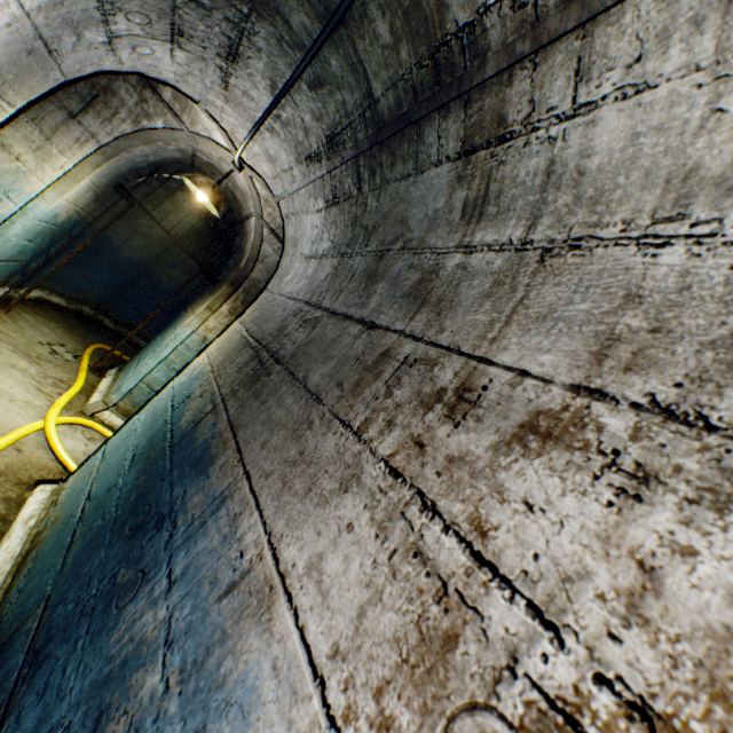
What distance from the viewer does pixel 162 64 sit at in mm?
2367

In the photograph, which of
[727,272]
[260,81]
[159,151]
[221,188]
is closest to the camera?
[727,272]

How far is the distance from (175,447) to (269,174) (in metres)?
2.53

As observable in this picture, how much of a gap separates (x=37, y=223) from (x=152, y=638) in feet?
15.5

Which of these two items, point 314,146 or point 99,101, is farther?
point 99,101

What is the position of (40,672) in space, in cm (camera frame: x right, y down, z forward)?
(-101, 95, 113)

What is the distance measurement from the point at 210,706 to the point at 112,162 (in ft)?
16.3

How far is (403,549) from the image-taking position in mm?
677

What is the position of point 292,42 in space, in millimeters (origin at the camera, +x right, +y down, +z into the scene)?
(-355, -1554, 1760)

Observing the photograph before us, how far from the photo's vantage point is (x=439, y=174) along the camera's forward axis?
1.33 m

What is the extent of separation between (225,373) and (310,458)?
1.29 metres

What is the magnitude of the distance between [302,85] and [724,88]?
1938 mm

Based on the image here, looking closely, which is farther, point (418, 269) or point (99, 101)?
point (99, 101)

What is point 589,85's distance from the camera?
84cm

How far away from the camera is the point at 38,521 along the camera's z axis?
91.0 inches

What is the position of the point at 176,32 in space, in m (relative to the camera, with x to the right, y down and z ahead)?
(-1.05, -1.86, 2.04)

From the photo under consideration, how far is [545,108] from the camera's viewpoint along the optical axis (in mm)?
941

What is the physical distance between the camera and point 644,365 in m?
0.61

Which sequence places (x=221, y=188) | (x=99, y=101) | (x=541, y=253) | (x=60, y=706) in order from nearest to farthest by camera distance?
(x=541, y=253)
(x=60, y=706)
(x=99, y=101)
(x=221, y=188)

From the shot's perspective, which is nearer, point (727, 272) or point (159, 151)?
point (727, 272)

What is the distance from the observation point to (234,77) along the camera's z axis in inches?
91.3

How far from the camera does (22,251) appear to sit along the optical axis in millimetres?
4262

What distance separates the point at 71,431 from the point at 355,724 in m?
4.33
